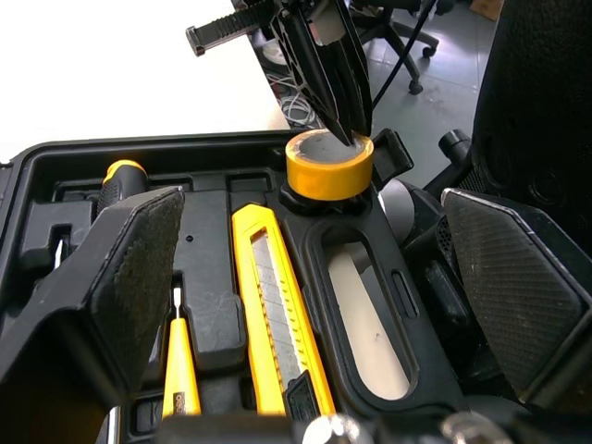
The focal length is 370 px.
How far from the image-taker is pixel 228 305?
170 millimetres

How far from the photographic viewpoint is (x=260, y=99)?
1.034ft

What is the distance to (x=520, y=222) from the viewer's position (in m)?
0.071

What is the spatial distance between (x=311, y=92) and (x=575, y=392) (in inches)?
7.81

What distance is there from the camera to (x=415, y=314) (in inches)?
7.12

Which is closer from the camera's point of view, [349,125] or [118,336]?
[118,336]

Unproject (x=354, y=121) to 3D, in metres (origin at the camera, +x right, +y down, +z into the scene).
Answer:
(0.037, -0.062, 0.227)

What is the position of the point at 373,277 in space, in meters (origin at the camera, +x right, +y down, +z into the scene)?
(0.043, 0.031, 0.200)

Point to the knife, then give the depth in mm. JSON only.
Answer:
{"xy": [277, 314], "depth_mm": 174}

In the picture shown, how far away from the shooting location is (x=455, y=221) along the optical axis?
0.313ft

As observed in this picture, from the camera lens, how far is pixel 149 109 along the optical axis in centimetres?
28.9

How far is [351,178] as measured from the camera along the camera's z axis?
208 mm

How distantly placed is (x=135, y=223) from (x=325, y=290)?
0.420 ft

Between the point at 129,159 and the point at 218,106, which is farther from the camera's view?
the point at 218,106

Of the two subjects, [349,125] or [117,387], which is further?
[349,125]

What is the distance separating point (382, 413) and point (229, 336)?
0.072m

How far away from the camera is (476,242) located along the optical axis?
0.276 feet

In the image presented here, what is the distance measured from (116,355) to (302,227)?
152mm
